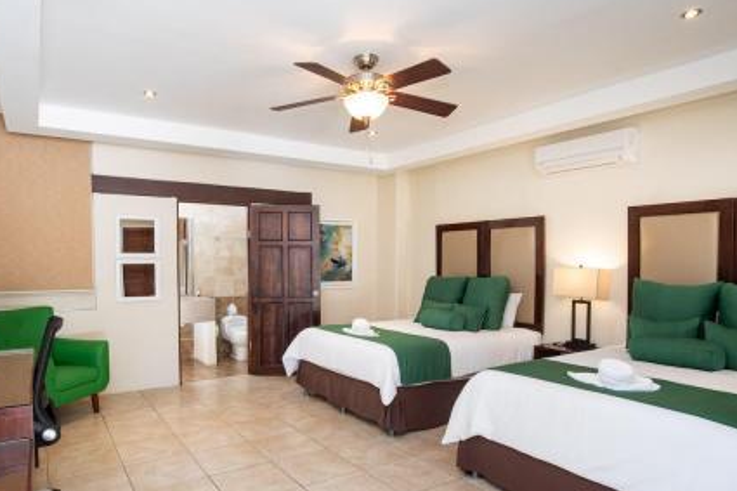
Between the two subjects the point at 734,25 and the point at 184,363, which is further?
the point at 184,363

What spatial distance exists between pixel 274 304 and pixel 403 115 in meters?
2.60

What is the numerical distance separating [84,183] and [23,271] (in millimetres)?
1009

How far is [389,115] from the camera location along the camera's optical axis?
4.76 meters

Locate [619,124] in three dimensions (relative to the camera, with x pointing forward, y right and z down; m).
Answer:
(4.56, 2.20, -1.05)

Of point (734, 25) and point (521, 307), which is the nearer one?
point (734, 25)

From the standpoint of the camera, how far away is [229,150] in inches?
201

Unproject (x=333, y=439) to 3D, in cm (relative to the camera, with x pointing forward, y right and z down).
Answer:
(370, -28, 154)

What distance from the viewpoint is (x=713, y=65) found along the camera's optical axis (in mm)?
3571

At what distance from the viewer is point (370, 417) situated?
3997 mm

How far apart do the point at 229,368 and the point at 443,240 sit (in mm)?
3193

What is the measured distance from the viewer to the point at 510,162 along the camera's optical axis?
215 inches

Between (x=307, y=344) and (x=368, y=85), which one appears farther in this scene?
(x=307, y=344)

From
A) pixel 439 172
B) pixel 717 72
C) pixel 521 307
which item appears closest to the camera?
pixel 717 72

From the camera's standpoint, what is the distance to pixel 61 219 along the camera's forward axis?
4469mm

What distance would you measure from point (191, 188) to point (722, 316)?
16.0 ft

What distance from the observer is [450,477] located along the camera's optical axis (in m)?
3.09

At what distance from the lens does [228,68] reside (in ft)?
11.5

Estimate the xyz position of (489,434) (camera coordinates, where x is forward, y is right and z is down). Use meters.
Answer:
(2.91, 0.73, 1.15)

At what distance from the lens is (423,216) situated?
647 cm

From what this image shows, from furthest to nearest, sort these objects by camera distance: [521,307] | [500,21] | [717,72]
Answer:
[521,307] > [717,72] > [500,21]

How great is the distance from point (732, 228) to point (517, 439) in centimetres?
244

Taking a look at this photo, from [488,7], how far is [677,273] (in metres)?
2.68
